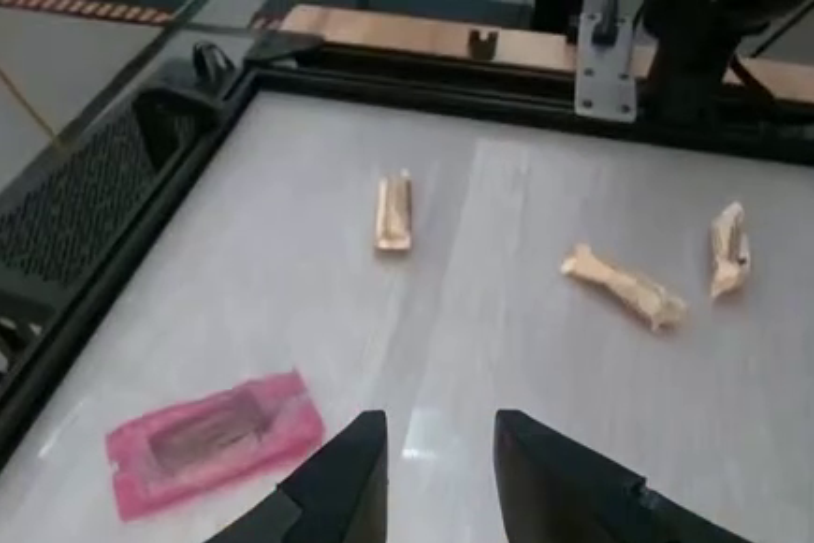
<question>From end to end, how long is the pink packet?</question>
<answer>About 11.0cm.</answer>
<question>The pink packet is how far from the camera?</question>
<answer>About 32.7cm.</answer>
